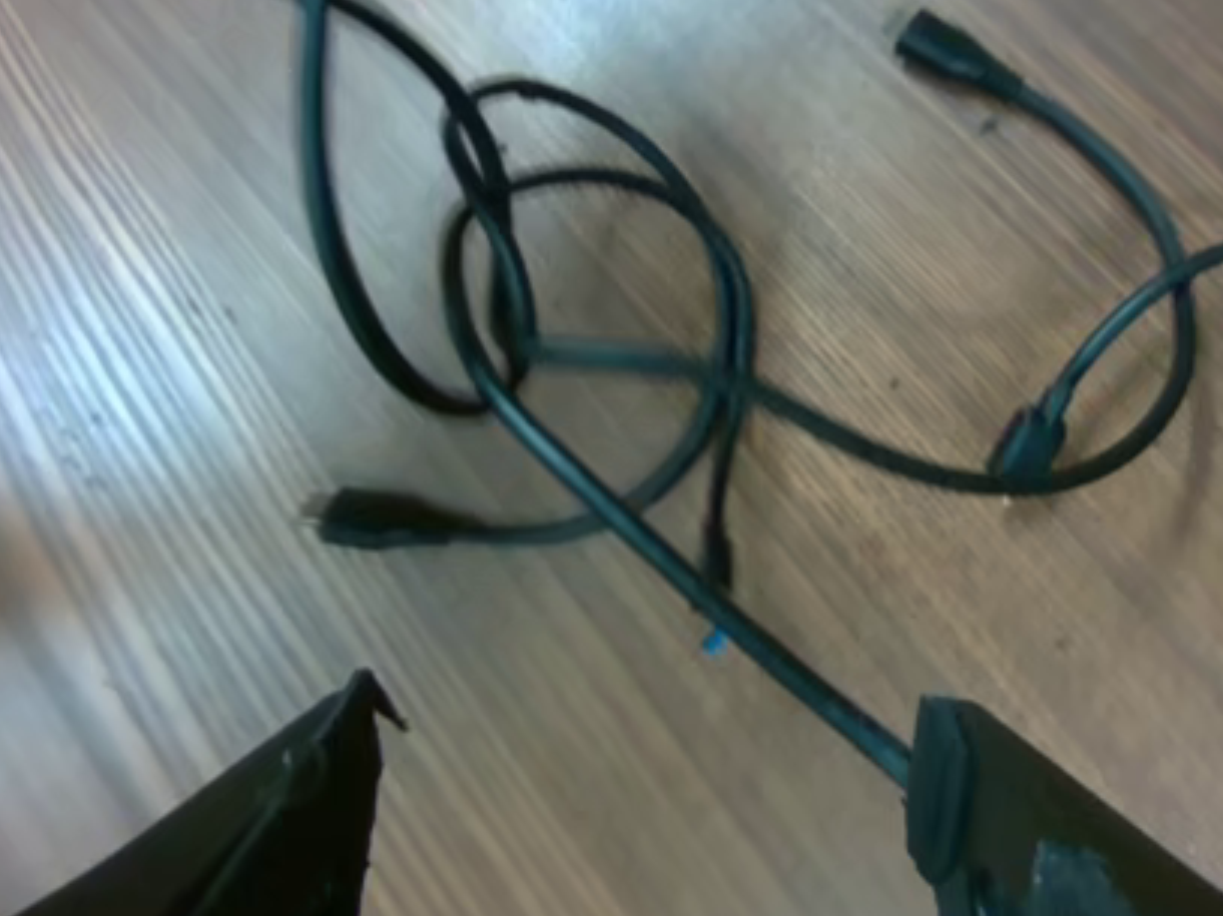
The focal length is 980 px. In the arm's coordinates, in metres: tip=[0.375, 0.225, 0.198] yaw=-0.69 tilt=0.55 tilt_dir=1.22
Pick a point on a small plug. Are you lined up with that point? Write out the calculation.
Small plug: at (939, 46)
Where the gripper would land: (797, 564)
Offset right in the picture ~ 0.045 m
Offset up in the picture ~ 0.158 m
Picture right, in the arm's axes = (cos(yaw), sin(yaw)) = (cos(-0.69), sin(-0.69)) = (0.771, -0.637)
Picture up, in the arm's axes = (-sin(yaw), cos(yaw)) = (0.637, 0.771)
Move = offset right * picture right + offset up * picture up = 0.045 * (0.771, -0.637) + 0.158 * (0.637, 0.771) = (0.135, 0.093) m
Target = tip + move = (0.375, 0.225) + (0.135, 0.093) = (0.510, 0.318) m
Length of the move = sqrt(0.135**2 + 0.093**2) = 0.164 m
Lined up (within 0.02 m)? 0.164 >= 0.02, so no
